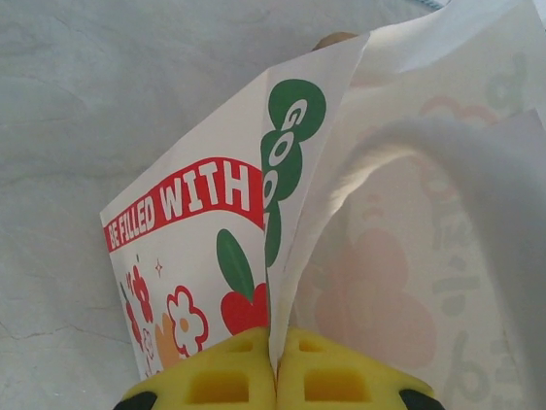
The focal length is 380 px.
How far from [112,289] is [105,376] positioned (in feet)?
0.209

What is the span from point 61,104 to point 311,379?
0.327m

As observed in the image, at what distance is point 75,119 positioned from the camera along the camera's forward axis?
0.317 m

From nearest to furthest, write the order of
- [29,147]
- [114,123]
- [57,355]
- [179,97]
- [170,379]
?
[170,379], [57,355], [29,147], [114,123], [179,97]

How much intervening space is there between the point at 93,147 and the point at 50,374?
0.176m

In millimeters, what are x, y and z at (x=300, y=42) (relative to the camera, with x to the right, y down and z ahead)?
(33, -197, 460)

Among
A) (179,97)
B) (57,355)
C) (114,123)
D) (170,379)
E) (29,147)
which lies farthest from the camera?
(179,97)

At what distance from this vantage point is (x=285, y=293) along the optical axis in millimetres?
82

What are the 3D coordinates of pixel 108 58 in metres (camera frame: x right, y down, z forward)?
(-0.149, -0.133, 0.343)

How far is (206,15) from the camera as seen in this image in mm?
406

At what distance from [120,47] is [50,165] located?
0.432ft

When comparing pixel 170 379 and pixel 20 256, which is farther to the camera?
pixel 20 256

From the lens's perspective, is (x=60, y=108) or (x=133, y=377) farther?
(x=60, y=108)

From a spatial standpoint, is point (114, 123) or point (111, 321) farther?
point (114, 123)

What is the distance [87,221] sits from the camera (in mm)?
301

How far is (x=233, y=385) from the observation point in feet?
0.233

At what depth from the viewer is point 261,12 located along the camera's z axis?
0.444m

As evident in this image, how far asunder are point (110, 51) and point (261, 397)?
362 millimetres

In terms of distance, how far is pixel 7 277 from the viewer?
26.8cm

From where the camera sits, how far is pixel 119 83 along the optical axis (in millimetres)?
342

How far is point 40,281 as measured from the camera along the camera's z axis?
27.6 cm

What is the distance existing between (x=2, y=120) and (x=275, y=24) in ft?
0.991

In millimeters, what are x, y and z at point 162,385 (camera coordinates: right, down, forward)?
(-19, 31, 65)
